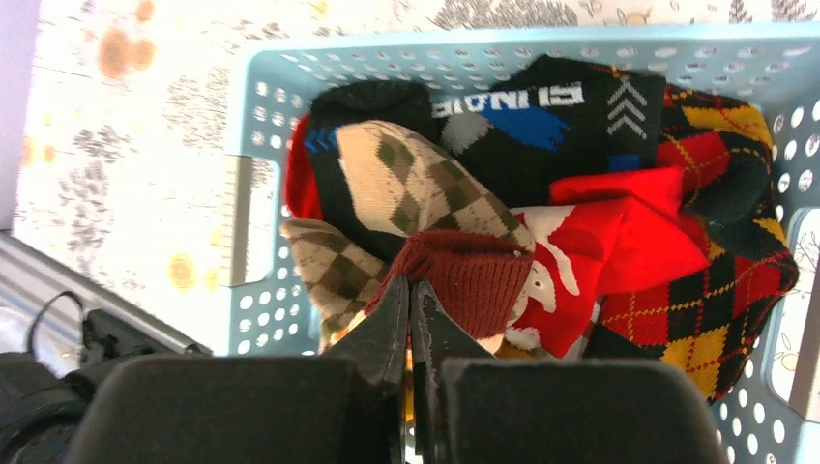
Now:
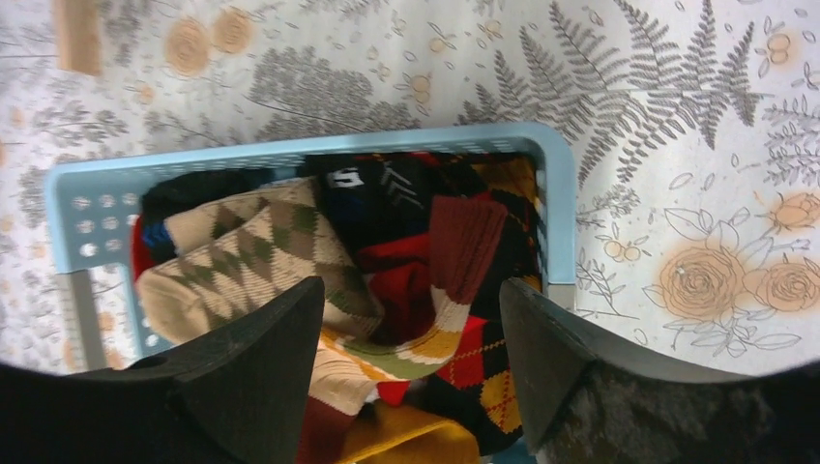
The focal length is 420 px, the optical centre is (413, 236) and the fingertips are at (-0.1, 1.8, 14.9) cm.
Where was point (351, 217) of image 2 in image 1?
[547, 143]
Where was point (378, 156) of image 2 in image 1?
[614, 70]
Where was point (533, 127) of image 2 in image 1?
out of view
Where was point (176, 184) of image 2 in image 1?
[351, 90]
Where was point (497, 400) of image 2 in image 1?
[679, 367]
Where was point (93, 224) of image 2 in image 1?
[266, 115]
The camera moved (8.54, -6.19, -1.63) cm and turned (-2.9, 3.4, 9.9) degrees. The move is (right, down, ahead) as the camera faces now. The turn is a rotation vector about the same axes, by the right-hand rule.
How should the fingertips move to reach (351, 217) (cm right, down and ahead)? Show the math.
Match in image 1: (547, 143)
Lens distortion: small
With the camera's turn undone = (547, 143) rotated by (2.9, -3.4, -9.9) degrees = (502, 103)
Shift in x = 502 - 351 = 151 px
Pixels from centre = 502 - 413 = 89 px
Depth = (focal length × move right - pixels from centre × move ahead) / shift = (420 × 8.54 - 89 × (-1.63)) / 151 = (3586.8 - (-145.07)) / 151 = 3731.87 / 151 = 24.7 cm
Right of the camera = (x - centre x) × depth / focal length = (351 - 413) × 24.7 / 420 = -3.6 cm
Down from the camera = (y - centre y) × depth / focal length = (217 - 236) × 24.7 / 420 = -1.1 cm
Offset = (right, down, depth) - fingertips = (-3.6, -1.1, 24.7) - (-0.1, 1.8, 14.9) = (-3.5, -2.9, 9.8) cm
If I closed now, would that point be between the fingertips? no
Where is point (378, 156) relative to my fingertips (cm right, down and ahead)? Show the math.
Match in image 1: (614, 70)
Lens distortion: small
With the camera's turn undone = (614, 70) rotated by (2.9, -3.4, -9.9) degrees = (556, 19)
Shift in x = 556 - 378 = 178 px
Pixels from centre = 556 - 413 = 143 px
Depth = (focal length × move right - pixels from centre × move ahead) / shift = (420 × 8.54 - 143 × (-1.63)) / 178 = (3586.8 - (-233.09)) / 178 = 3819.89 / 178 = 21.5 cm
Right of the camera = (x - centre x) × depth / focal length = (378 - 413) × 21.5 / 420 = -1.8 cm
Down from the camera = (y - centre y) × depth / focal length = (156 - 236) × 21.5 / 420 = -4.1 cm
Offset = (right, down, depth) - fingertips = (-1.8, -4.1, 21.5) - (-0.1, 1.8, 14.9) = (-1.7, -5.9, 6.6) cm
If I closed now, would that point be between the fingertips? no
